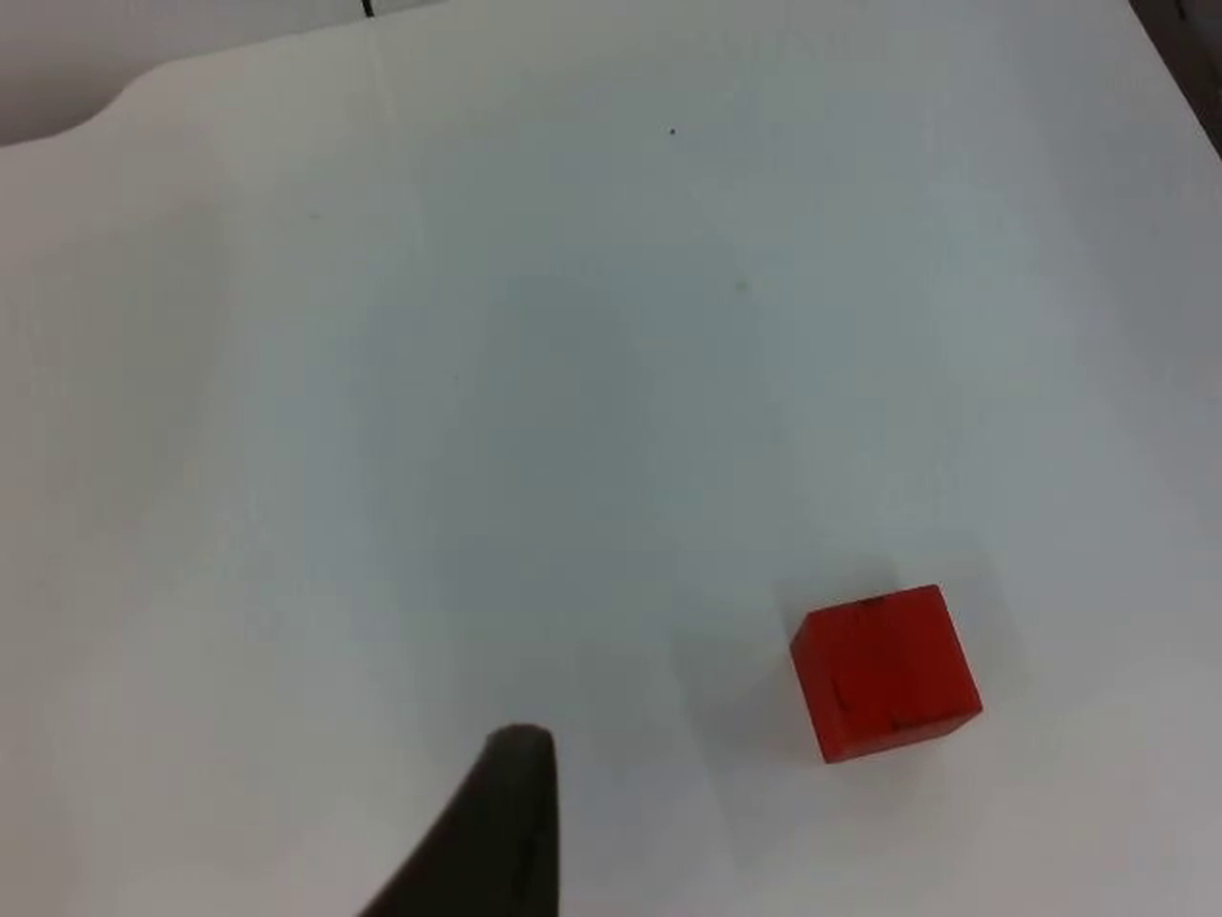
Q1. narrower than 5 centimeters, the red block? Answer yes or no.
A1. No.

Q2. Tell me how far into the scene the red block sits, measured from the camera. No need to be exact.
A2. 41 centimeters.

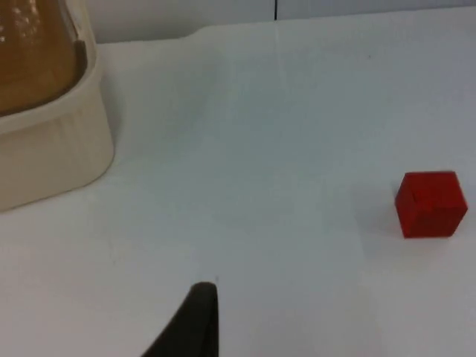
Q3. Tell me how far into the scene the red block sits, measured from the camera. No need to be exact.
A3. 44 centimeters.

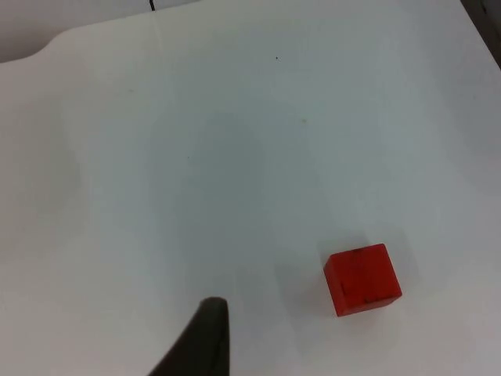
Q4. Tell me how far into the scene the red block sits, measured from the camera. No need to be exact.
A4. 41 centimeters.

